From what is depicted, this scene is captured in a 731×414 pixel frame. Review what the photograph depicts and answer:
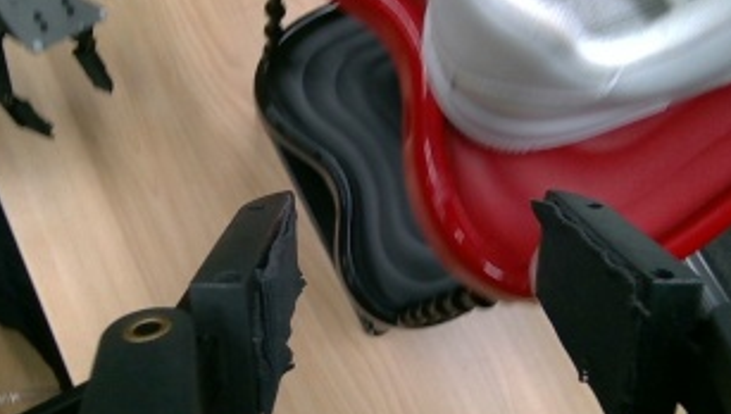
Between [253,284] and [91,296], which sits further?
[91,296]

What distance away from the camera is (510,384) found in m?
0.516

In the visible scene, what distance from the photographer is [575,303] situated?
8.7 cm

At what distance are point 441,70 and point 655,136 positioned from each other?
0.096m

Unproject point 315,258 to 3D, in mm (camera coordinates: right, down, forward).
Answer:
(-49, 50, 514)

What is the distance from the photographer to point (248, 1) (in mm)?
576

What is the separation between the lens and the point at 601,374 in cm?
8.0

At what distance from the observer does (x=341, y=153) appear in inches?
17.31

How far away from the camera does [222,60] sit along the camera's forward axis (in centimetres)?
55.2

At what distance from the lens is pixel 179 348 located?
0.063 m

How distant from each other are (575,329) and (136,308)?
461mm

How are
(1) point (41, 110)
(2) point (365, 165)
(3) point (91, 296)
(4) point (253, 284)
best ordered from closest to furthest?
(4) point (253, 284), (2) point (365, 165), (3) point (91, 296), (1) point (41, 110)

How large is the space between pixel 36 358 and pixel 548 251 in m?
0.521

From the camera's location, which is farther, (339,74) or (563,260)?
(339,74)

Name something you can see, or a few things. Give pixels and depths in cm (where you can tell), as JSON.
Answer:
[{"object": "white shoe", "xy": [632, 15]}, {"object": "red shelf", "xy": [632, 167], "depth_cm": 21.7}]

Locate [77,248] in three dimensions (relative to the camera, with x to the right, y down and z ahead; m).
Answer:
(-0.264, 0.038, 0.476)

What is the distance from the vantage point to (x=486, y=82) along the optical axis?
0.593 ft

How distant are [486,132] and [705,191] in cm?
9.1
